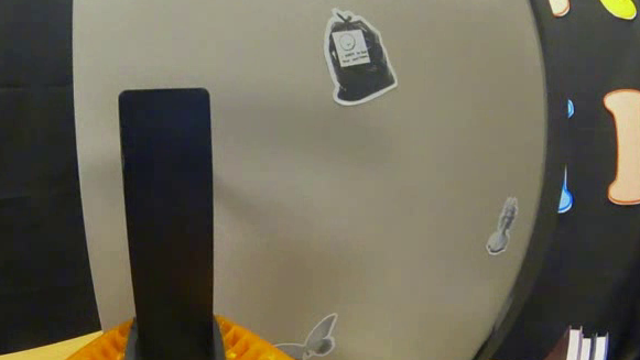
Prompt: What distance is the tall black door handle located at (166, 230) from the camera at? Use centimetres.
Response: 10.8 cm

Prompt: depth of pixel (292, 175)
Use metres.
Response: 0.166 m

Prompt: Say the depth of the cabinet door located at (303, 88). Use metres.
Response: 0.166 m

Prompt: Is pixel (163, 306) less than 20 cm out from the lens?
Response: Yep

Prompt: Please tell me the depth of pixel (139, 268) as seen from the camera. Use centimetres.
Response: 10.6 cm

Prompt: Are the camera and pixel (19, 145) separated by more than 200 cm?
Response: Nope

